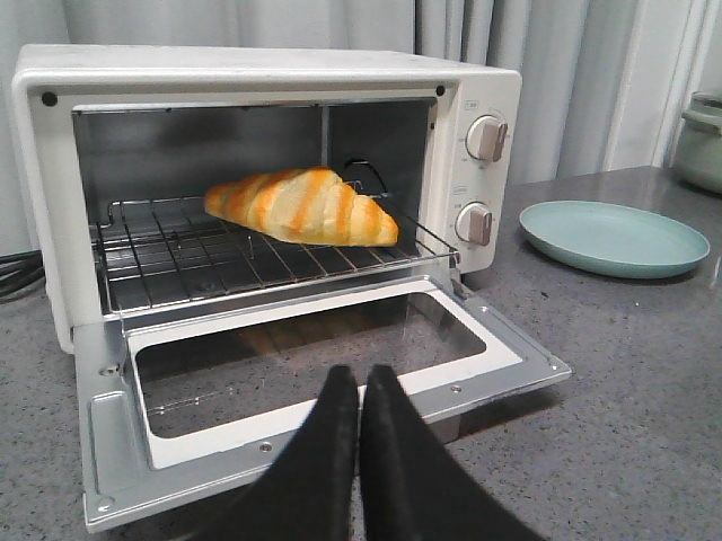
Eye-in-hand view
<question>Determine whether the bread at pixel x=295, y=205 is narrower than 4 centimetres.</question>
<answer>No.</answer>
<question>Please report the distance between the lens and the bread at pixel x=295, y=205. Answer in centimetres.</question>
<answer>It's 41.0 centimetres away.</answer>
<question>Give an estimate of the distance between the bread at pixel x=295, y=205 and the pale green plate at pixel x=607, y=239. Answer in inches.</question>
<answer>Around 16.6 inches, point to point.</answer>
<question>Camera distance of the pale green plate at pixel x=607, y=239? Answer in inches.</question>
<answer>Looks like 26.0 inches.</answer>
